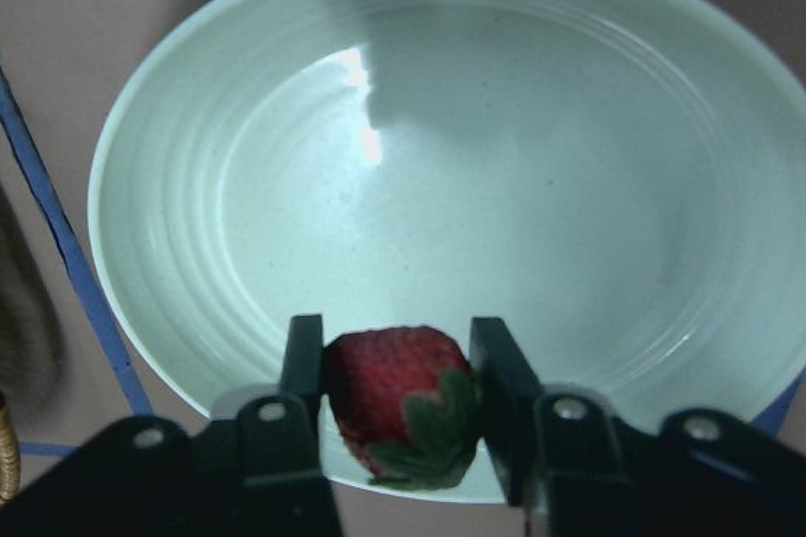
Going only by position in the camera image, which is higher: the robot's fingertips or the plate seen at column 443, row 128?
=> The plate seen at column 443, row 128 is higher in the camera image.
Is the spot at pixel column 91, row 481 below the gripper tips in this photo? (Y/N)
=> Y.
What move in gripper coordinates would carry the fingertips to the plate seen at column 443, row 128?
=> The gripper should go 1.1 cm to the right, 5.0 cm up and 2.5 cm forward.
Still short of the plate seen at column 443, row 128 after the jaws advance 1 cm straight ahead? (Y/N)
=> Y.
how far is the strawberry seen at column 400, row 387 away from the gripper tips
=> It's 3.4 cm.
